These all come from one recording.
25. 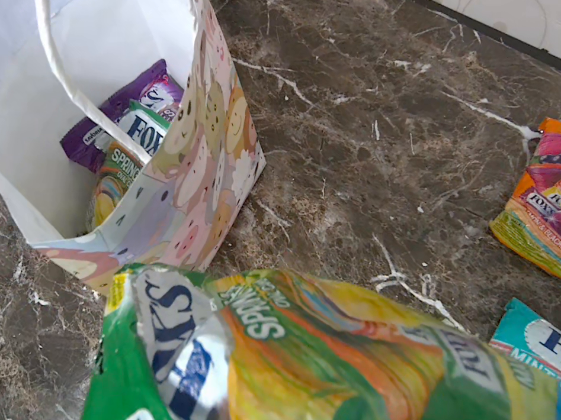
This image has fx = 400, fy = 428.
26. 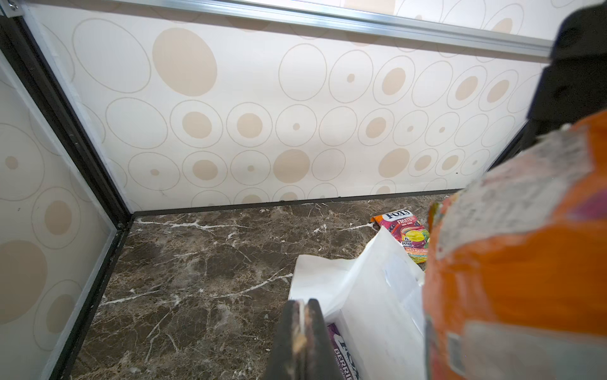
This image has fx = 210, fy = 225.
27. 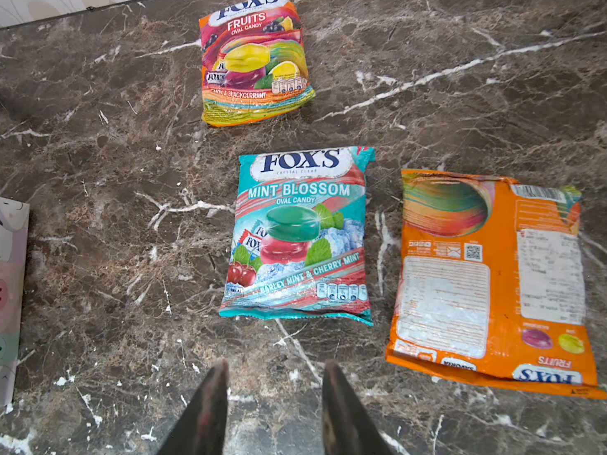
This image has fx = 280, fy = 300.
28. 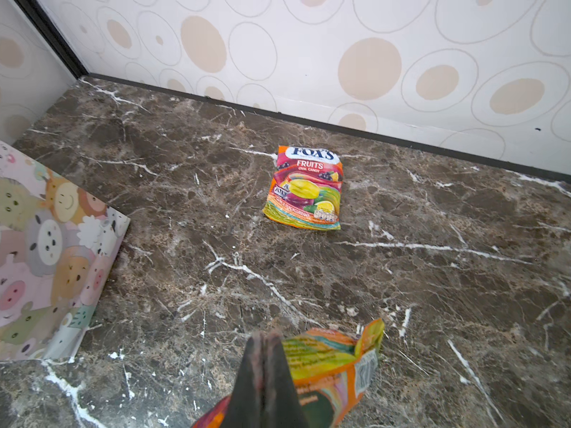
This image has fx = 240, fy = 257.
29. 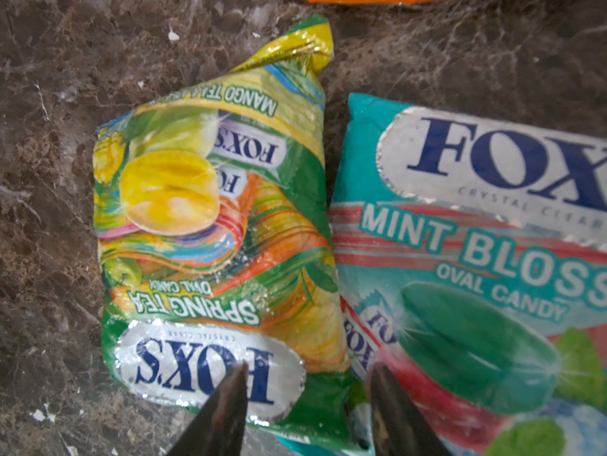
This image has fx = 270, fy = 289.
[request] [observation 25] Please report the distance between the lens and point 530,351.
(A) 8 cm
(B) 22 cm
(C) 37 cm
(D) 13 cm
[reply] (C) 37 cm
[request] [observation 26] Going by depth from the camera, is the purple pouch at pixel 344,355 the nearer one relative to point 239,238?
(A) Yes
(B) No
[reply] (A) Yes
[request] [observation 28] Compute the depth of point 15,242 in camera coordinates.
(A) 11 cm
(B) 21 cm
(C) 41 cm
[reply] (B) 21 cm
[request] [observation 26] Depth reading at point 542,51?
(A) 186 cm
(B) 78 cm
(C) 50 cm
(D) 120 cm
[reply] (C) 50 cm
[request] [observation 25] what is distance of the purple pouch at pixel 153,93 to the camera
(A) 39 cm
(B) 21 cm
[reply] (A) 39 cm
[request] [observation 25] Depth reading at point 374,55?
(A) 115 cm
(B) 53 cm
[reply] (B) 53 cm
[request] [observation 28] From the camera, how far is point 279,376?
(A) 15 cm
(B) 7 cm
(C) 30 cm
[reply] (B) 7 cm
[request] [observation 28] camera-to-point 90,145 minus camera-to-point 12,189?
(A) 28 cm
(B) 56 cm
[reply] (A) 28 cm
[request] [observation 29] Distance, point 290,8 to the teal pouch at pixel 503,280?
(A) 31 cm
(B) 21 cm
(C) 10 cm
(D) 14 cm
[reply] (D) 14 cm
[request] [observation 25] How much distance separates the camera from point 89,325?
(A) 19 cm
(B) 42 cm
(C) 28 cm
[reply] (B) 42 cm
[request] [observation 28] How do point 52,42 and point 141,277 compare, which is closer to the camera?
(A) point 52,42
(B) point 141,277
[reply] (B) point 141,277
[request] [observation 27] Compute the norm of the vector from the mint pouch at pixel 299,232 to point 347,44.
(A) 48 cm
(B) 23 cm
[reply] (B) 23 cm
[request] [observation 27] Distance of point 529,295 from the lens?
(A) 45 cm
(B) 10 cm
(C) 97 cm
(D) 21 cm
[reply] (D) 21 cm
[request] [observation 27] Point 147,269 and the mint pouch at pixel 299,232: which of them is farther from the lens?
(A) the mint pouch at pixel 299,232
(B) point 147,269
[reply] (B) point 147,269
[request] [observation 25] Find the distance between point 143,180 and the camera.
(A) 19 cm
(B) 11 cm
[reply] (A) 19 cm
